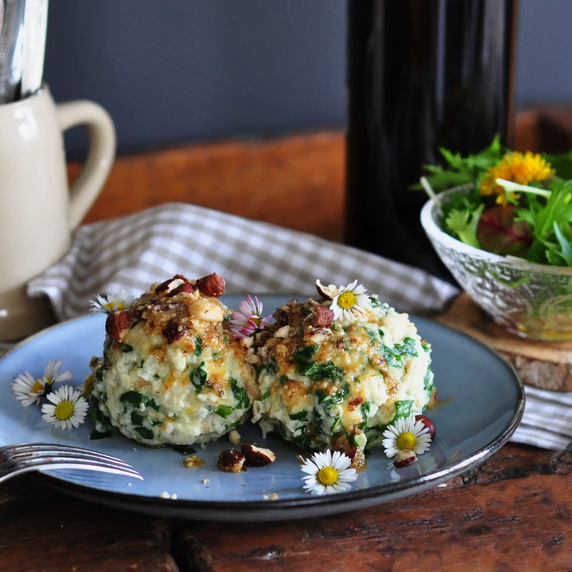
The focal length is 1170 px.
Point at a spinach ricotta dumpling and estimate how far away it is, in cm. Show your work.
Pixel: (340, 372)
Opposite edges: (260, 390), (429, 349)
Apparent size = sqrt((429 - 260)^2 + (390 - 349)^2) = 174 px
Real size ≈ 7.5 cm
Distance = focal length * real size / apparent size = 1170 * 7.5 / 174 = 50.4 cm
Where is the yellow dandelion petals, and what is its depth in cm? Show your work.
Pixel: (515, 173)
Opposite edges: (480, 187), (546, 161)
Apparent size = sqrt((546 - 480)^2 + (187 - 161)^2) = 71 px
Real size ≈ 3.8 cm
Distance = focal length * real size / apparent size = 1170 * 3.8 / 71 = 62.6 cm
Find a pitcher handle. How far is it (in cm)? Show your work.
Pixel: (95, 153)
Opposite edges: (74, 227), (89, 102)
Apparent size = sqrt((89 - 74)^2 + (227 - 102)^2) = 126 px
Real size ≈ 7.4 cm
Distance = focal length * real size / apparent size = 1170 * 7.4 / 126 = 68.7 cm
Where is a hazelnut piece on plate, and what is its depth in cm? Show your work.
Pixel: (257, 455)
Opposite edges: (241, 448), (274, 460)
Apparent size = sqrt((274 - 241)^2 + (460 - 448)^2) = 35 px
Real size ≈ 1.5 cm
Distance = focal length * real size / apparent size = 1170 * 1.5 / 35 = 50.1 cm
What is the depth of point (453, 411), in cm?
53.0
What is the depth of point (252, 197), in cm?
89.4
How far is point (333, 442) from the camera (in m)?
0.495
